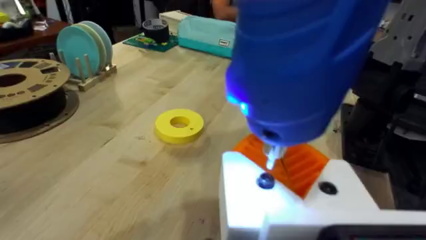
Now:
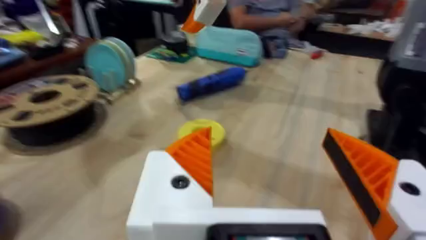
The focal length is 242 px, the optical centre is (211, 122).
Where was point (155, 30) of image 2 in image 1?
[134, 17]
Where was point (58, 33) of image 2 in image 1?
[26, 14]
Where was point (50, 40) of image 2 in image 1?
[17, 21]
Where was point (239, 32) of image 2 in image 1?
[223, 23]
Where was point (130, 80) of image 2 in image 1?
[105, 66]
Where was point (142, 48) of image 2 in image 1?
[119, 36]
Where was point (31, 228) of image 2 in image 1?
out of view
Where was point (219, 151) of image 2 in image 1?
[197, 141]
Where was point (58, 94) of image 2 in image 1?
[24, 78]
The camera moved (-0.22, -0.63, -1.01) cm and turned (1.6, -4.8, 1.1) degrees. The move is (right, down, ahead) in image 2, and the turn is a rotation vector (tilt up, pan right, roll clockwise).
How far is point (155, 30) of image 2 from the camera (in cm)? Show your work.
Match in image 1: (134, 17)
Lens distortion: small
Corrected for the turn = (134, 17) rotated by (-1.6, 4.8, -1.1) degrees = (155, 28)
Disparity in y = 28 - 30 = -2 px, too small to triangulate
Depth by eye ≈ 256.2 cm
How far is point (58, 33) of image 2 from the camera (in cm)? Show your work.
Match in image 1: (26, 14)
Lens distortion: small
Corrected for the turn = (26, 14) rotated by (-1.6, 4.8, -1.1) degrees = (56, 31)
Disparity in x = 56 - 58 = -2 px, too small to triangulate
Depth by eye ≈ 138.2 cm
